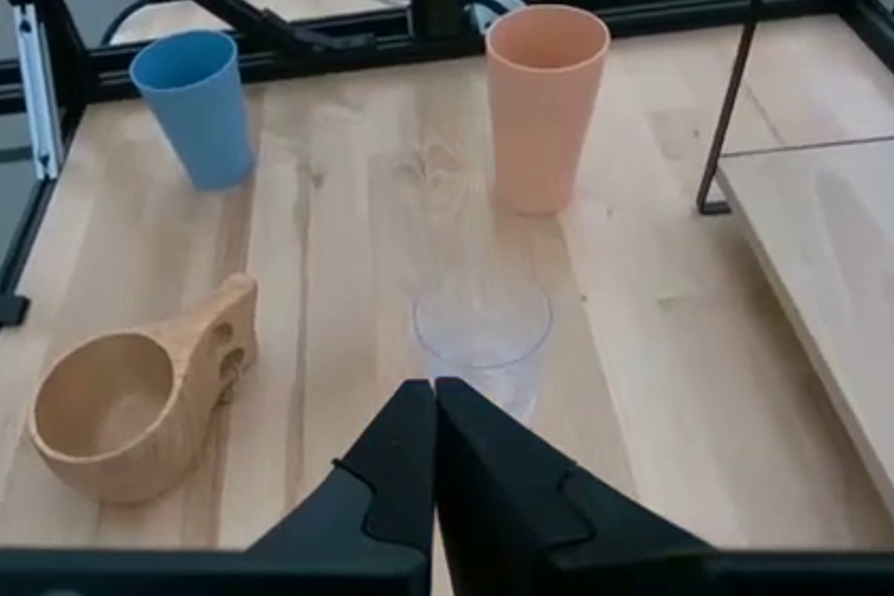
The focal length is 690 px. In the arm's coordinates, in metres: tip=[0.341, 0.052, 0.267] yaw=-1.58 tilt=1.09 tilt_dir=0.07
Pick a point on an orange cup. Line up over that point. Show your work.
Orange cup: at (552, 39)
Where the gripper would land: below the picture
Offset right in the picture: about 0.093 m
Offset up in the picture: about 0.366 m
Picture right, in the arm's axes = (cos(yaw), sin(yaw)) = (cos(-1.58), sin(-1.58)) = (-0.009, -1.000)
Picture up, in the arm's axes = (-sin(yaw), cos(yaw)) = (1.000, -0.009)
Move = offset right * picture right + offset up * picture up = 0.093 * (-0.009, -1.000) + 0.366 * (1.000, -0.009) = (0.365, -0.096) m
Target = tip + move = (0.341, 0.052) + (0.365, -0.096) = (0.706, -0.044) m
Length of the move = sqrt(0.365^2 + (-0.096)^2) = 0.377 m
Lined up to begin with (within 0.02 m)? 0.377 >= 0.02, so no
